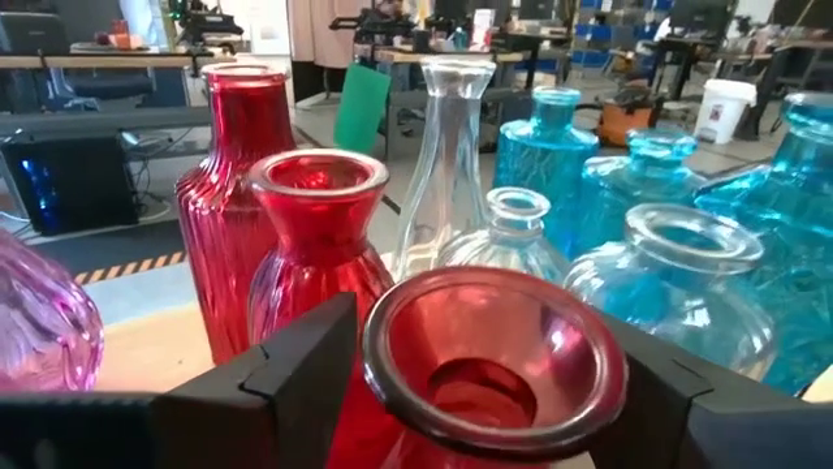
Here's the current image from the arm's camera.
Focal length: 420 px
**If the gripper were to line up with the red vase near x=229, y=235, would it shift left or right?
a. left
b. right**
a. left

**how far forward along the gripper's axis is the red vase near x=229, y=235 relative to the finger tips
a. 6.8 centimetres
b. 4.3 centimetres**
b. 4.3 centimetres

